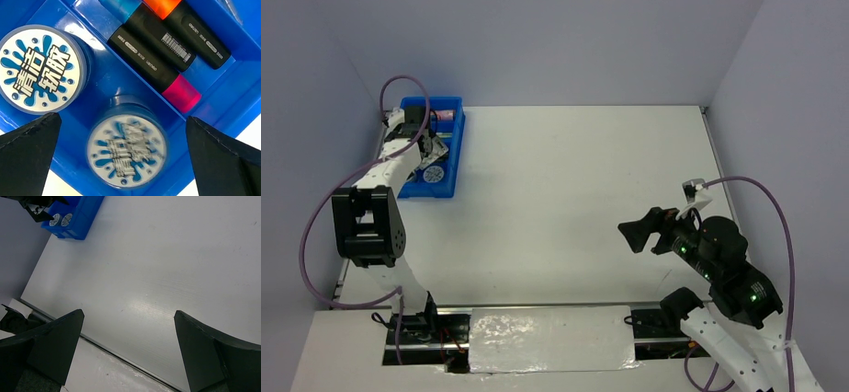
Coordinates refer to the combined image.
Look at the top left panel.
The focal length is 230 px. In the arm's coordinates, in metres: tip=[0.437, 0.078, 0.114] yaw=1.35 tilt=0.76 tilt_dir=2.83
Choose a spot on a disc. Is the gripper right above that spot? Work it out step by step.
Disc: pixel (126, 151)
Spot straight below the gripper: (119, 112)
Error right in the image ≈ 0.006 m
Error up in the image ≈ -0.030 m
Image right, in the arm's axes = (cos(yaw), sin(yaw)) = (cos(1.35), sin(1.35)) = (0.219, 0.976)
Image up, in the arm's axes = (-sin(yaw), cos(yaw)) = (-0.976, 0.219)
Move = error right × image right + error up × image up = 0.006 × (0.219, 0.976) + (-0.030) × (-0.976, 0.219) = (0.031, -0.001) m
Target = tip + move = (0.437, 0.078) + (0.031, -0.001) = (0.468, 0.077) m
Length of the move = √(0.031² + (-0.001)²) = 0.031 m
Lined up (within 0.02 m)? 0.031 ≥ 0.02, so no
